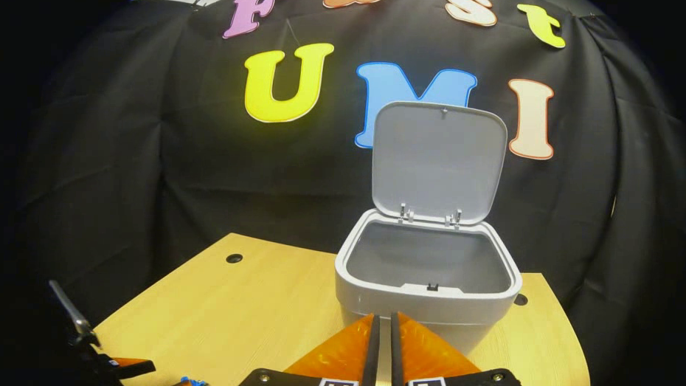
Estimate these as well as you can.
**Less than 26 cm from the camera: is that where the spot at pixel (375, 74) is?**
no

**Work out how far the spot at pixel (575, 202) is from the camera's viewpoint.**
49.9 cm

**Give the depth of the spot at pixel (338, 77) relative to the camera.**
61.6 cm

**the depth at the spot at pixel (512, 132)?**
52.8 cm

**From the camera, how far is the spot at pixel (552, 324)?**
32.3 cm

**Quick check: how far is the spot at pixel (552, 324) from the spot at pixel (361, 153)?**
74.8 cm

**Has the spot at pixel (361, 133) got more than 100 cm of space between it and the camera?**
no

